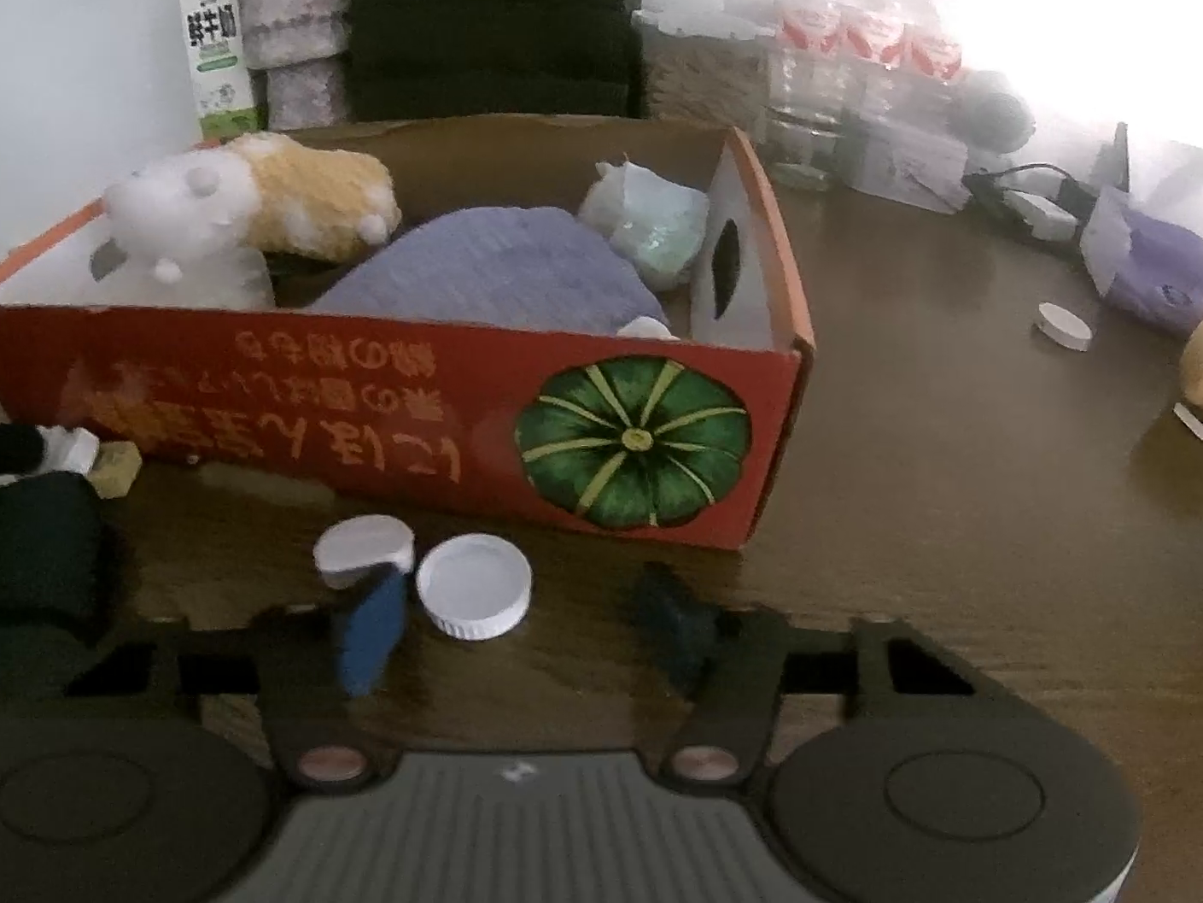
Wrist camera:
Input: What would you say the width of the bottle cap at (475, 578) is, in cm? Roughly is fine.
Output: 3
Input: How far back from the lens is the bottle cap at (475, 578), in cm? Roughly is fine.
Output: 17
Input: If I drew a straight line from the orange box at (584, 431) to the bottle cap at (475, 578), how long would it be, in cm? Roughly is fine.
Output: 5
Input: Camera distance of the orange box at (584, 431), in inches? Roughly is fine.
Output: 6
